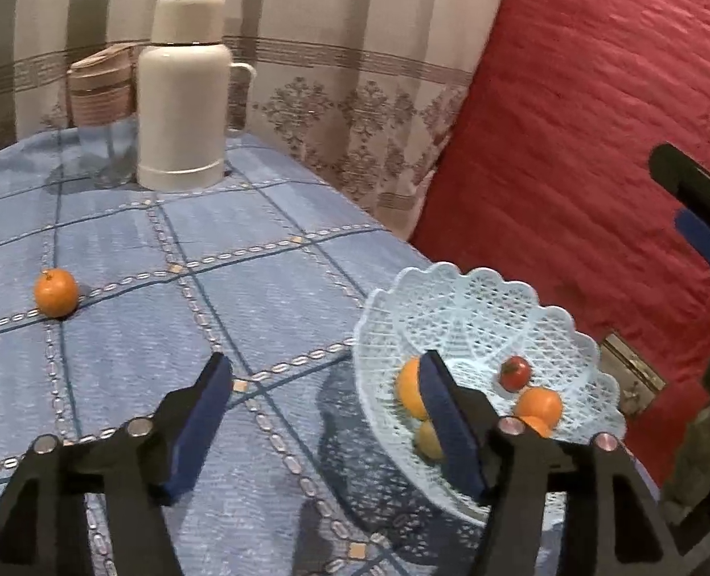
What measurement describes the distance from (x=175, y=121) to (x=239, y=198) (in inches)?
4.88

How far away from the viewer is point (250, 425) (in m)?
0.20

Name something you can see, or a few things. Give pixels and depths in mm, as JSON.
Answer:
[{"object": "lone orange", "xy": [56, 293], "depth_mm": 195}, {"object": "bench", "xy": [215, 289], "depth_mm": 277}, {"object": "pinkish container", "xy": [98, 93], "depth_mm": 268}, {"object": "white flask", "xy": [184, 96], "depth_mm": 315}]

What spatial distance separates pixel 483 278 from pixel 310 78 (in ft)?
1.69

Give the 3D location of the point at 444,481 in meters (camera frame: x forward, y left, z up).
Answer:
(0.189, -0.058, -0.121)

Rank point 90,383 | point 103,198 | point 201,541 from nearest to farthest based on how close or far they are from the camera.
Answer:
point 201,541 → point 90,383 → point 103,198

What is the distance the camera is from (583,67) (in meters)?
0.70

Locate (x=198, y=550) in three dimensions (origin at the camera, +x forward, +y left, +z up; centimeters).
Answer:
(13.2, 7.7, -14.1)

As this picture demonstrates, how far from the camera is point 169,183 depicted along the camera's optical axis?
0.37m

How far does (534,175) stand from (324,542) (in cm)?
101.9

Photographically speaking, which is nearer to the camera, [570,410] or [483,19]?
[570,410]

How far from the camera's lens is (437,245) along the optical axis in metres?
1.16

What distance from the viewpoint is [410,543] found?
160 mm

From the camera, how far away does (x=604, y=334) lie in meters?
0.79

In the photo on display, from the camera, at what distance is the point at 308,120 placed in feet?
2.47

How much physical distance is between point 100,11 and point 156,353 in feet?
1.83

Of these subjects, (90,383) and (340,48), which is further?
(340,48)

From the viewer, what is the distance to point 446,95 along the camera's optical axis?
90.6 cm
